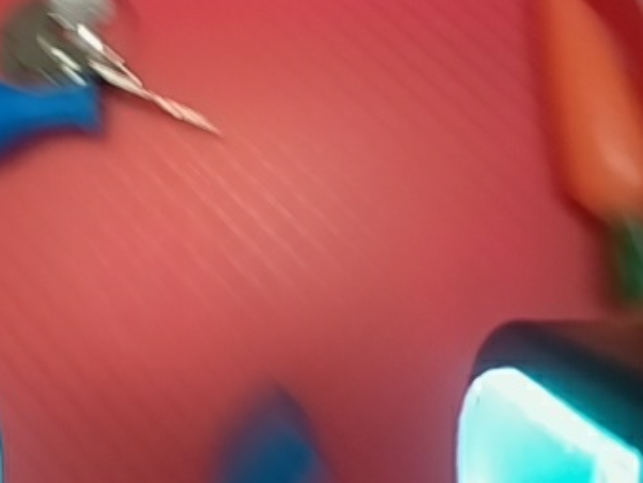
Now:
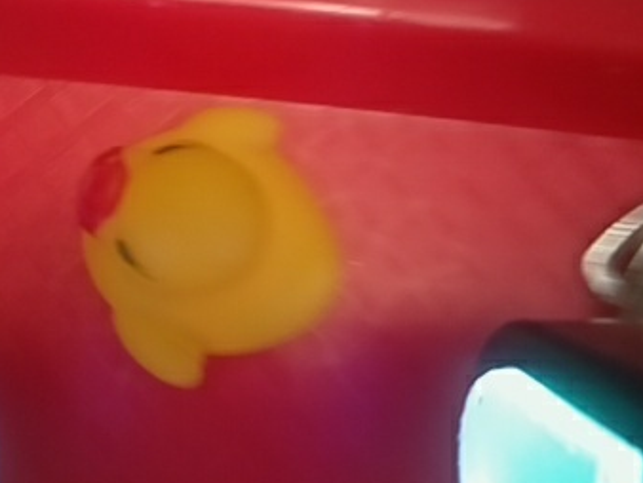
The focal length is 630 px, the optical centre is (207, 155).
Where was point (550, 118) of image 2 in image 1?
out of view
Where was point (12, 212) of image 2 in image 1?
out of view
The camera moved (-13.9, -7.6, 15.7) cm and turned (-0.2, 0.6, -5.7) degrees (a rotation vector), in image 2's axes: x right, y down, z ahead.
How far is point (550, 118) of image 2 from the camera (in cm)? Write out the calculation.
Same point in image 1: out of view, so can't triangulate
Depth by eye ≈ 9.7 cm
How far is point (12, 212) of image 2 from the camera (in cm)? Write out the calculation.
Same point in image 1: out of view, so can't triangulate
Depth by eye ≈ 9.9 cm
